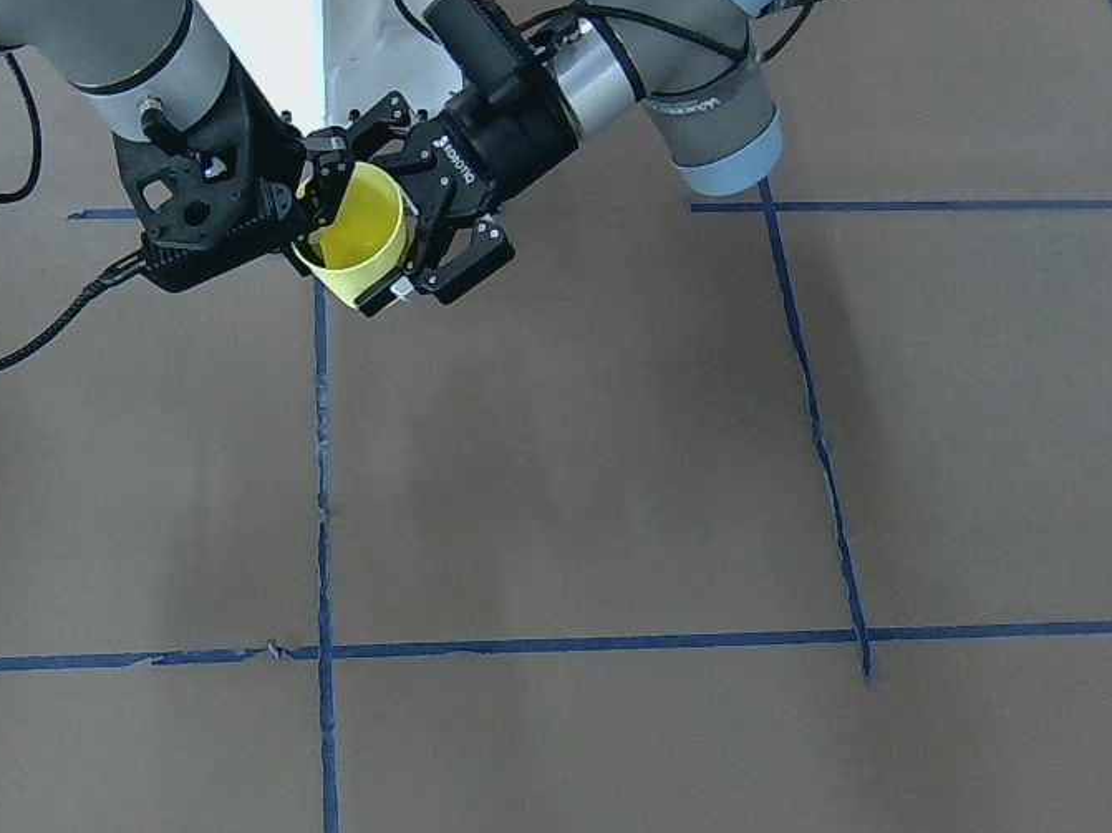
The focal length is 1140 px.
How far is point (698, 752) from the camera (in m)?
0.814
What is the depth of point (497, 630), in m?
0.846
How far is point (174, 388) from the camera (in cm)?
91.8
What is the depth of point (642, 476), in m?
0.908
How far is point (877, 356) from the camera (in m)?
0.963
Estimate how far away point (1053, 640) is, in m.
0.858
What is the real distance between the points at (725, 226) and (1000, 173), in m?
0.274
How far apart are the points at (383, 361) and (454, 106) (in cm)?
25.7
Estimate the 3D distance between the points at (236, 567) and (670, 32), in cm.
46.8
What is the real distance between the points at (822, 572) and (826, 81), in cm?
50.2
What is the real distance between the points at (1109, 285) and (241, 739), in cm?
84.4
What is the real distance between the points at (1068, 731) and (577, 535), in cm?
38.2
